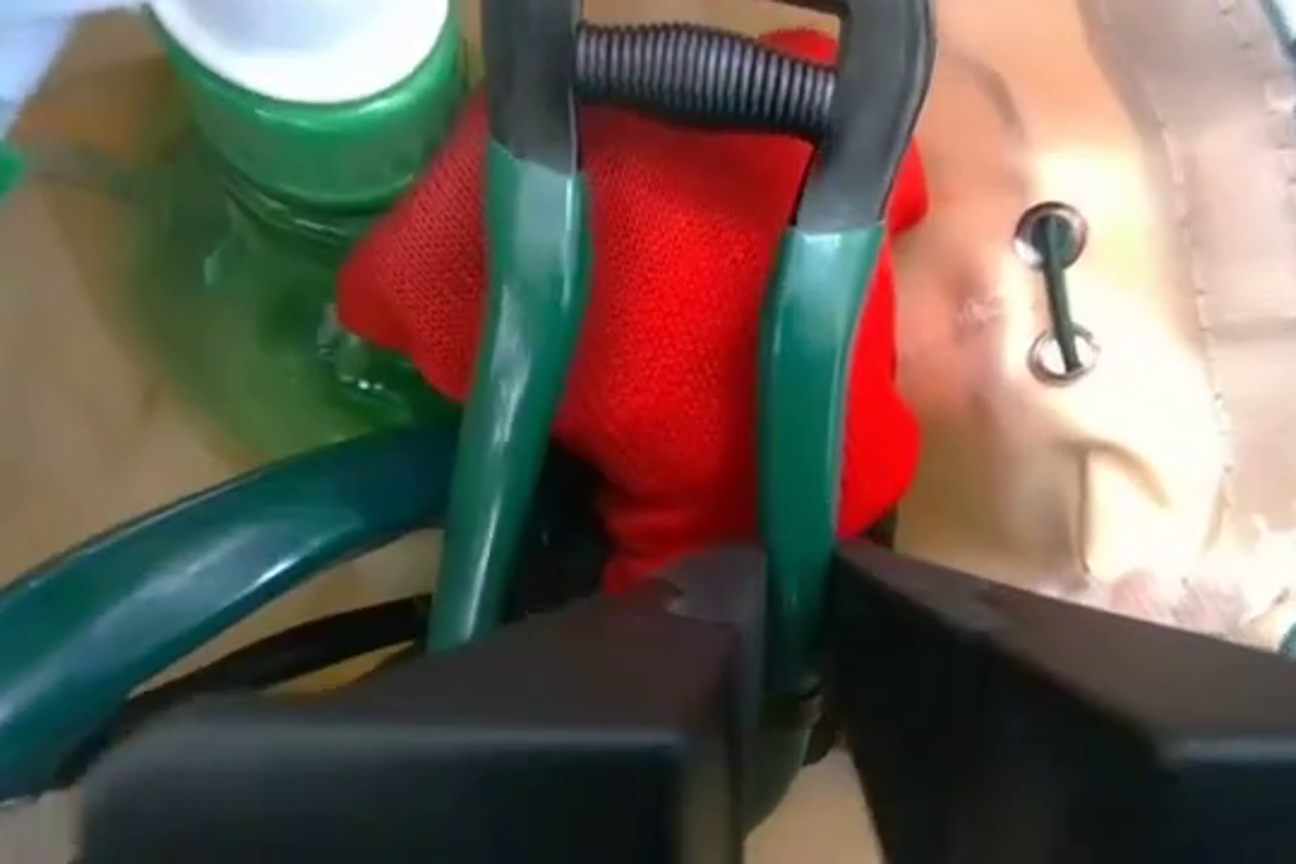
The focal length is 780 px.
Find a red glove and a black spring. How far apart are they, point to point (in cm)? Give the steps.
Red glove: pixel (697, 190), depth ≈ 9.2 cm
Black spring: pixel (690, 73), depth ≈ 7.9 cm
Offset in the image plane ≈ 0.8 cm
Depth offset = 9.2 - 7.9 = 1.3 cm
Total distance = √(offset in the image plane² + depth offset²) = √(0.8² + 1.3²) = 1.5 cm
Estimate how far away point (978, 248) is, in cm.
11.9
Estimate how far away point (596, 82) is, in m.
0.079
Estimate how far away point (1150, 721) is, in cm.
3.9
